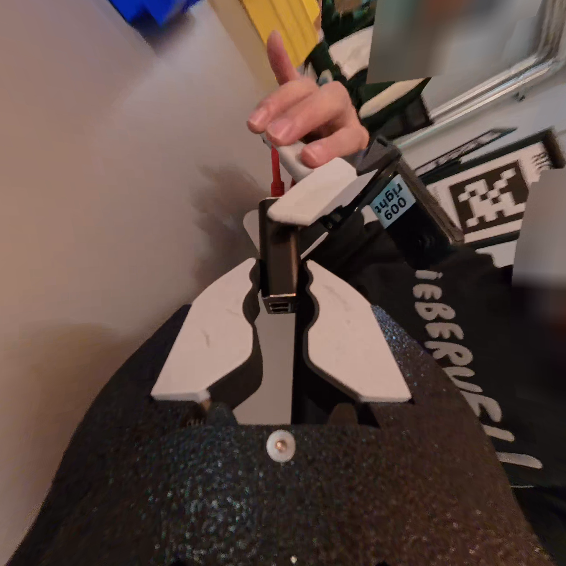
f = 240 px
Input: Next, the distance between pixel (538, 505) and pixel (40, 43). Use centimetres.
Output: approx 59.9 centimetres
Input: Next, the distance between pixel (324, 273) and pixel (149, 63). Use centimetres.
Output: approx 28.3 centimetres
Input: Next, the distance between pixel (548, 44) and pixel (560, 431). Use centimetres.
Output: approx 441.0 centimetres
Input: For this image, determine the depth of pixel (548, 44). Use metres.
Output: That's 2.569 metres.
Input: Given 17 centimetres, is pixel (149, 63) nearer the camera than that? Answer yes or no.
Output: No
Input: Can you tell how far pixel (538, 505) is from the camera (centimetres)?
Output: 25.5 centimetres from the camera.
